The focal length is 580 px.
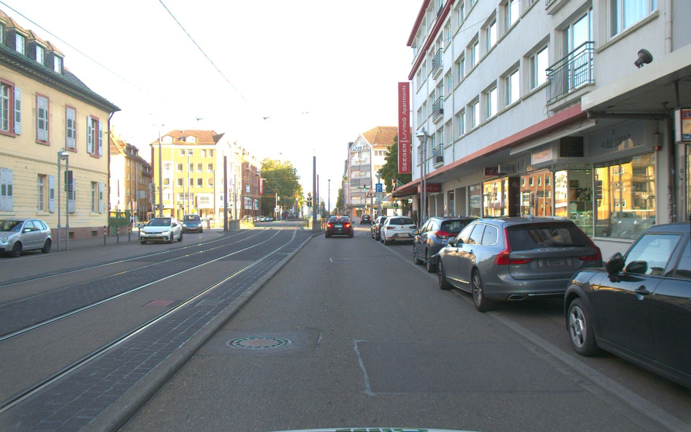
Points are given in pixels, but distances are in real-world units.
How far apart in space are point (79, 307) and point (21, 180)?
24.6 m

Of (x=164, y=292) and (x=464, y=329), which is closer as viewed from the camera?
(x=464, y=329)

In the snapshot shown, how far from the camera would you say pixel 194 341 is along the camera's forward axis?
6.80 meters

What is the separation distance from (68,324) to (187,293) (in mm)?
3179

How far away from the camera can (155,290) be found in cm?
1149

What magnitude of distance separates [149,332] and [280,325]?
1.80 meters

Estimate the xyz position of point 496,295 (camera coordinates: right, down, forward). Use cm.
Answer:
(223, 121, 893)

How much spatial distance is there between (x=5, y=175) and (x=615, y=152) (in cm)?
2774

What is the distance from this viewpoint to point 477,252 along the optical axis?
978 cm

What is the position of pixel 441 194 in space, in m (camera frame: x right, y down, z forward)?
(5.97, -1.12, 38.63)

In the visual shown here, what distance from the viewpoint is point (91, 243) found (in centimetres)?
3405

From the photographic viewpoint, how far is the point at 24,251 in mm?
23464

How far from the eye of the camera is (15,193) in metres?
29.5

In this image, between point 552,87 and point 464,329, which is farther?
point 552,87

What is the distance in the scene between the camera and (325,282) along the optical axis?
44.8 feet

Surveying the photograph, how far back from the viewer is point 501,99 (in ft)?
77.9

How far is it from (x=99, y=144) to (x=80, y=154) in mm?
3225

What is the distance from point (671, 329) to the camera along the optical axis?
477cm

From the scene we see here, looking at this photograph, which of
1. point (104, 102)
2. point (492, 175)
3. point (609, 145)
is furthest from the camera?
point (104, 102)

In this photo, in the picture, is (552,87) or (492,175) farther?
(492,175)

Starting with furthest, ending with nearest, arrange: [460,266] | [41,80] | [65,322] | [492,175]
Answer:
[41,80]
[492,175]
[460,266]
[65,322]

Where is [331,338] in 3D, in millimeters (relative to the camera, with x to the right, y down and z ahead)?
(-250, 1526, 7402)

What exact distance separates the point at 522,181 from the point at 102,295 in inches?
596
